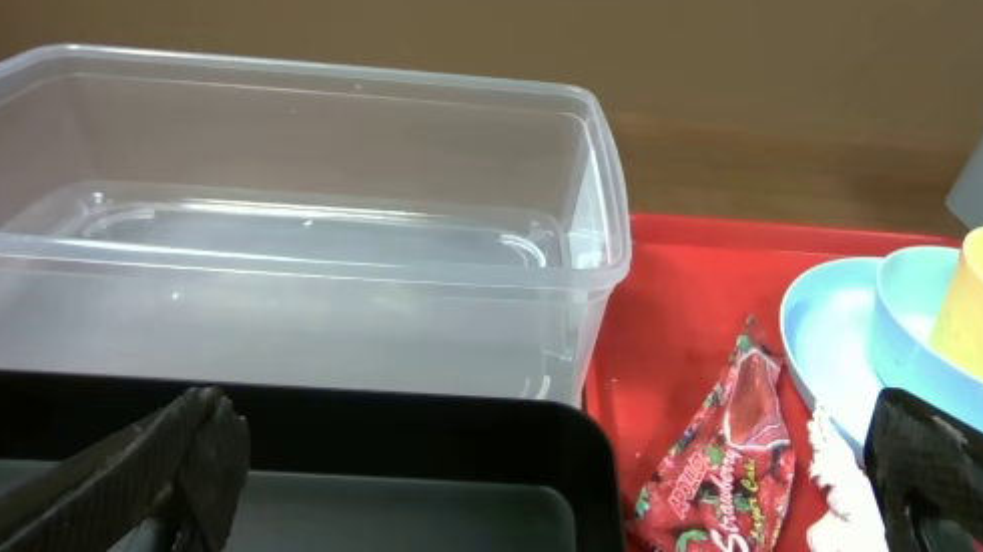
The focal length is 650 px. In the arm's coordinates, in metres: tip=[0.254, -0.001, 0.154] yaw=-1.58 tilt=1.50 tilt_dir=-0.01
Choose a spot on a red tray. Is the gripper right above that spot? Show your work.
Red tray: pixel (713, 267)
Going straight down, the gripper lands: below the picture
Gap right in the picture ≈ 0.118 m
Gap up in the picture ≈ 0.273 m
Picture right, in the arm's axes = (cos(yaw), sin(yaw)) = (cos(-1.58), sin(-1.58)) = (-0.009, -1.000)
Picture up, in the arm's axes = (-sin(yaw), cos(yaw)) = (1.000, -0.009)
Move = gap right * picture right + gap up * picture up = 0.118 * (-0.009, -1.000) + 0.273 * (1.000, -0.009) = (0.272, -0.120) m
Goal = tip + move = (0.254, -0.001) + (0.272, -0.120) = (0.526, -0.121) m
Distance to move = sqrt(0.272^2 + (-0.120)^2) = 0.297 m
Lined up (within 0.02 m)? 0.297 >= 0.02, so no
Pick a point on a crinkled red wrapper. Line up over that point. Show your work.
Crinkled red wrapper: pixel (713, 494)
Going straight down, the gripper lands: below the picture
Gap right in the picture ≈ 0.083 m
Gap up in the picture ≈ 0.104 m
Picture right, in the arm's axes = (cos(yaw), sin(yaw)) = (cos(-1.58), sin(-1.58)) = (-0.009, -1.000)
Picture up, in the arm's axes = (-sin(yaw), cos(yaw)) = (1.000, -0.009)
Move = gap right * picture right + gap up * picture up = 0.083 * (-0.009, -1.000) + 0.104 * (1.000, -0.009) = (0.103, -0.084) m
Goal = tip + move = (0.254, -0.001) + (0.103, -0.084) = (0.357, -0.085) m
Distance to move = sqrt(0.103^2 + (-0.084)^2) = 0.133 m
Lined up before moving (within 0.02 m)? 0.133 >= 0.02, so no
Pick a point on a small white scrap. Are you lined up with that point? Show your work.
Small white scrap: pixel (857, 504)
Going straight down, the gripper lands: below the picture
Gap right in the picture ≈ 0.142 m
Gap up in the picture ≈ 0.100 m
Picture right, in the arm's axes = (cos(yaw), sin(yaw)) = (cos(-1.58), sin(-1.58)) = (-0.009, -1.000)
Picture up, in the arm's axes = (-sin(yaw), cos(yaw)) = (1.000, -0.009)
Move = gap right * picture right + gap up * picture up = 0.142 * (-0.009, -1.000) + 0.100 * (1.000, -0.009) = (0.099, -0.143) m
Goal = tip + move = (0.254, -0.001) + (0.099, -0.143) = (0.353, -0.144) m
Distance to move = sqrt(0.099^2 + (-0.143)^2) = 0.174 m
Lined up (within 0.02 m)? 0.174 >= 0.02, so no
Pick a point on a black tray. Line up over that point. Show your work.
Black tray: pixel (388, 470)
Going straight down, the gripper lands: below the picture
Gap right in the picture ≈ -0.051 m
Gap up in the picture ≈ 0.106 m
Picture right, in the arm's axes = (cos(yaw), sin(yaw)) = (cos(-1.58), sin(-1.58)) = (-0.009, -1.000)
Picture up, in the arm's axes = (-sin(yaw), cos(yaw)) = (1.000, -0.009)
Move = gap right * picture right + gap up * picture up = -0.051 * (-0.009, -1.000) + 0.106 * (1.000, -0.009) = (0.106, 0.050) m
Goal = tip + move = (0.254, -0.001) + (0.106, 0.050) = (0.360, 0.049) m
Distance to move = sqrt(0.106^2 + 0.050^2) = 0.117 m
Lined up before moving (within 0.02 m)? 0.117 >= 0.02, so no
